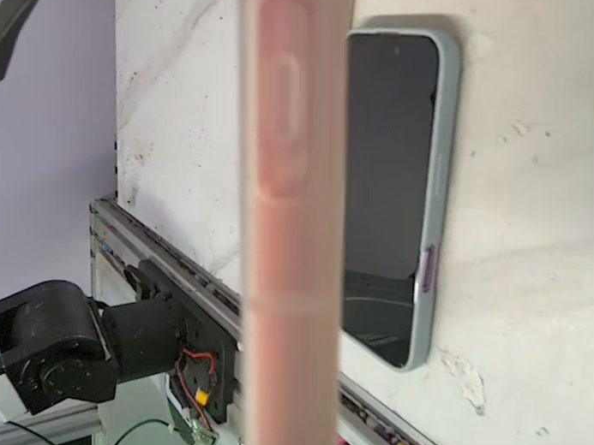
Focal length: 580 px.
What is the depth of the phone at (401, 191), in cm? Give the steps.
Actual size: about 14.8 cm
Edge pixels: (397, 368), (405, 29)
Size in pixels = sqrt((405 - 397)^2 + (368 - 29)^2) = 339 px
Distance = focal length * actual size / size in pixels = 580 * 14.8 / 339 = 25.3 cm
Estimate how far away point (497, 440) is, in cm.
24.3
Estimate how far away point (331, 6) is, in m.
0.055
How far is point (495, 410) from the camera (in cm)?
24.2
